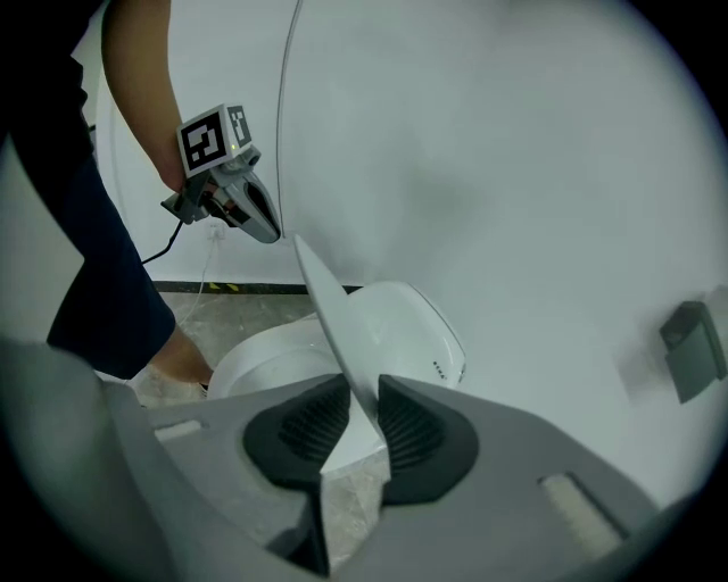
### How much distance separates the camera from pixel (295,189)? Measure in centimeters.
66.5 centimetres

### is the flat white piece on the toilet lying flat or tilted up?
it's tilted up.

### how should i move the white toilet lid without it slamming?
keep a firm grip on its edge and swing it slowly all the way until it rests.

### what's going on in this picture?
a gripper with dark ribbed pads is at the edge of a white toilet's lid or seat, while a person in dark shorts stands to the left holding another gripper with a black and white marker cube on it.

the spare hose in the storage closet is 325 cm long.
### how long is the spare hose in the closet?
it's 325 cm long.

